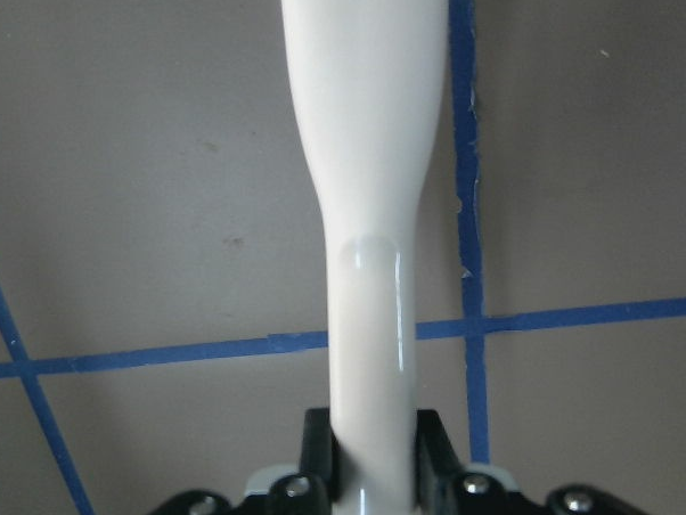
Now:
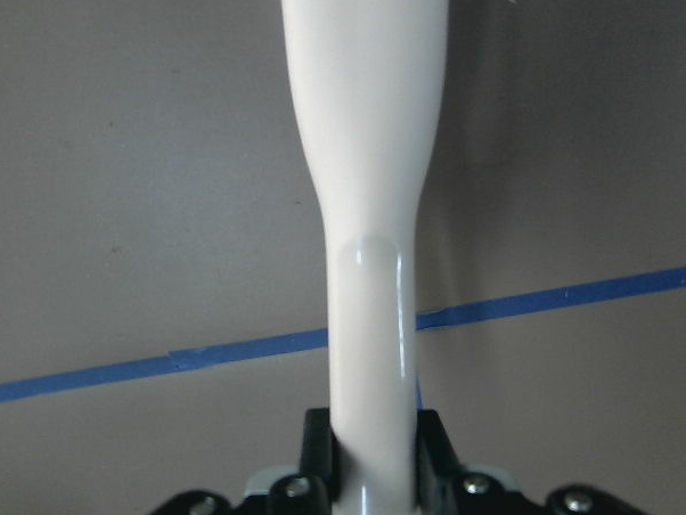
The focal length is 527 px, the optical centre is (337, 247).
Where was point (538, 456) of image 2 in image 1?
[584, 458]
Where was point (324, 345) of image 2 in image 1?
hidden
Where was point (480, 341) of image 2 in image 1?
[542, 346]
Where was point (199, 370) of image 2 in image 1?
[292, 353]
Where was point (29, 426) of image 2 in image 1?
[133, 393]
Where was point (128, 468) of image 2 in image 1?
[214, 439]
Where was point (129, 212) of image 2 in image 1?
[254, 210]
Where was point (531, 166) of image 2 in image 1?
[601, 196]
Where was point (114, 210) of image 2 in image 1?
[242, 207]
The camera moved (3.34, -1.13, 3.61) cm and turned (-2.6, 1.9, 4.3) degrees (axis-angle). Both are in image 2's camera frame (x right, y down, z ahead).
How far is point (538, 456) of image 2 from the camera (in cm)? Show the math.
In image 1: (584, 458)
Lens distortion: small
Without the rotation = (584, 458) rotated by (2.6, -1.9, -4.3) degrees = (573, 410)
Parallax in y = 410 - 456 = -46 px
Pixels from centre = 410 - 247 = 163 px
Depth = (focal length × move down - pixels from centre × move ahead) / parallax = (527 × (-1.13) - 163 × 3.61) / (-46) = (-595.51 - 588.43) / (-46) = -1183.94 / (-46) = 25.7 cm
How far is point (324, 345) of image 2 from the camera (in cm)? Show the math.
In image 1: hidden, so can't triangulate
Depth ≈ 23.2 cm
